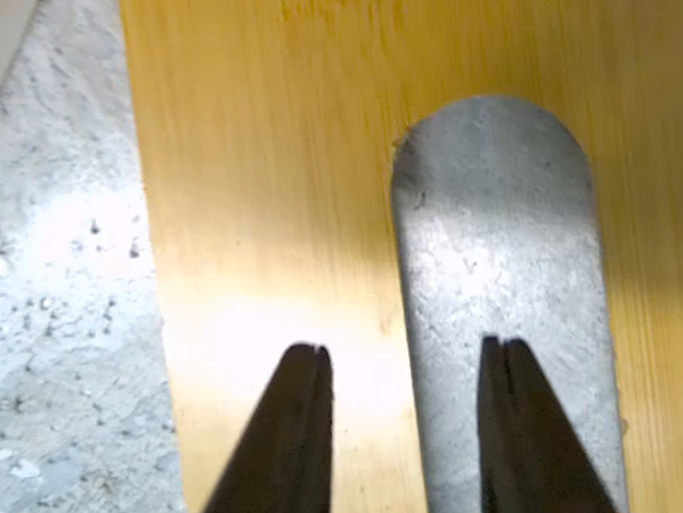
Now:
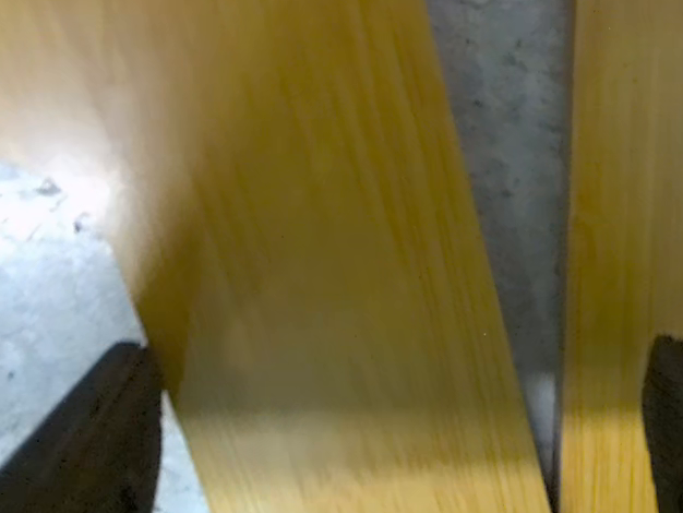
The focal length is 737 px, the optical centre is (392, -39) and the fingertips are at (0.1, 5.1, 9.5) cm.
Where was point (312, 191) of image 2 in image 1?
out of view
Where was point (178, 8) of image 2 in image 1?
[677, 19]
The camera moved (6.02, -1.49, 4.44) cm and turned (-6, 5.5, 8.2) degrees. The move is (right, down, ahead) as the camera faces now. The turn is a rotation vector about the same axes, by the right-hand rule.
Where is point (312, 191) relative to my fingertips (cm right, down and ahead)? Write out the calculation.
Match in image 1: out of view, so can't triangulate
Depth ≈ 9.4 cm
Right of the camera ≈ -1.0 cm
Down from the camera ≈ 2.8 cm
Offset = (right, down, depth) - fingertips = (-1.0, 2.8, 9.4) - (0.1, 5.1, 9.5) = (-1.1, -2.3, -0.1) cm
Would the fingertips close on that exact spot? no
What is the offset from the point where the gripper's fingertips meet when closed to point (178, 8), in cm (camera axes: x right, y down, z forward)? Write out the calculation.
Match in image 1: (677, 19)
Lens distortion: small
Corrected for the turn = (677, 19) rotated by (6, -5.5, -8.2) degrees = (598, -94)
Disparity in x = 598 - 178 = 420 px
Pixels from centre = 598 - 392 = 206 px
Depth = (focal length * move right - pixels from centre * move ahead) / disparity = (737 * 6.02 - 206 * 4.44) / 420 = (4436.74 - 914.64) / 420 = 3522.1 / 420 = 8.4 cm
Right of the camera = (x - centre x) * depth / focal length = (178 - 392) * 8.4 / 737 = -2.4 cm
Down from the camera = (y - centre y) * depth / focal length = (8 - (-39)) * 8.4 / 737 = 0.5 cm
Offset = (right, down, depth) - fingertips = (-2.4, 0.5, 8.4) - (0.1, 5.1, 9.5) = (-2.5, -4.6, -1.1) cm
Would the fingertips close on that exact spot? no
